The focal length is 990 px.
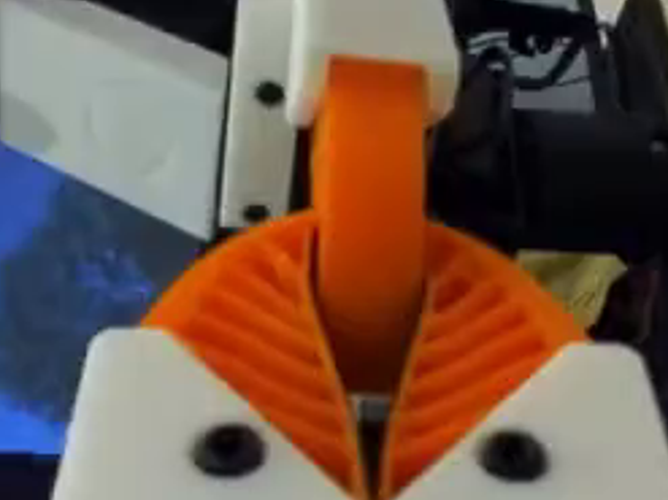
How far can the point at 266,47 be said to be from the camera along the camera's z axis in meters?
0.251

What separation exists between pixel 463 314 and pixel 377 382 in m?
0.019

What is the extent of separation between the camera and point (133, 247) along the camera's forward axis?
7.824ft

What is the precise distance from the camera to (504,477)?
140 mm

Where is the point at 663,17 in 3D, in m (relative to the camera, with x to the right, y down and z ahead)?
(0.155, -0.109, 0.456)

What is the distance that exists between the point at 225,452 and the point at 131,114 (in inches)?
7.21

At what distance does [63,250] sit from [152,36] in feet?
7.044

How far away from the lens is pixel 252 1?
0.247 metres

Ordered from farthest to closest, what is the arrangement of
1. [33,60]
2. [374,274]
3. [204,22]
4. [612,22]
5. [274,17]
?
[612,22] → [204,22] → [33,60] → [274,17] → [374,274]

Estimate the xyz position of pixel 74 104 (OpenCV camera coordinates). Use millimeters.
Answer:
(-82, -47, 312)

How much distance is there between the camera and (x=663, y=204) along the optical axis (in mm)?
411

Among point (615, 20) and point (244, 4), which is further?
point (615, 20)

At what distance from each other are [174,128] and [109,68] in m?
0.028

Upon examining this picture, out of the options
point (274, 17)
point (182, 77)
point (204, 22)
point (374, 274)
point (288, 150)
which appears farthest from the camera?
point (204, 22)

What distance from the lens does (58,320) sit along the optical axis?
2.301m

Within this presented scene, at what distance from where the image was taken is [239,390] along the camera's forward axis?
155 mm

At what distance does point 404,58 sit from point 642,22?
296mm

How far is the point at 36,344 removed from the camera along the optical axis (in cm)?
227.9

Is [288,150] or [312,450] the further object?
[288,150]

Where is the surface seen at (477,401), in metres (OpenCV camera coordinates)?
(0.022, 0.023, 0.155)

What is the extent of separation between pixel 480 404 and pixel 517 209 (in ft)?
0.855

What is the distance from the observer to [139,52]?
29.8 cm

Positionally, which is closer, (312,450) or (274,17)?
(312,450)
